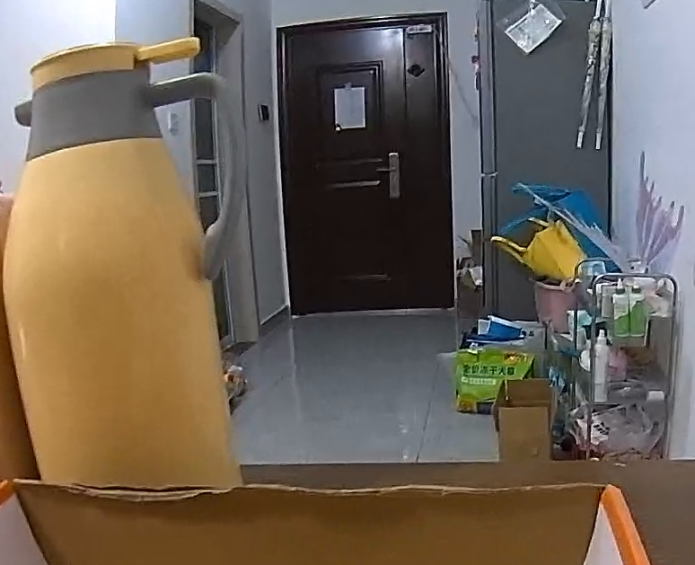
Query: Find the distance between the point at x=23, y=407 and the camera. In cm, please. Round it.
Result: ~42 centimeters
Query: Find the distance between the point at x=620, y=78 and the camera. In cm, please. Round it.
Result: ~248 centimeters
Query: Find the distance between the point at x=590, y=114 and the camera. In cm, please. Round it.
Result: ~273 centimeters
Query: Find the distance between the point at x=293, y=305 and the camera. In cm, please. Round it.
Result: ~488 centimeters
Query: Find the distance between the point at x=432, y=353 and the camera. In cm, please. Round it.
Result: ~371 centimeters
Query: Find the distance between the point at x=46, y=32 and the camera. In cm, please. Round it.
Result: ~260 centimeters
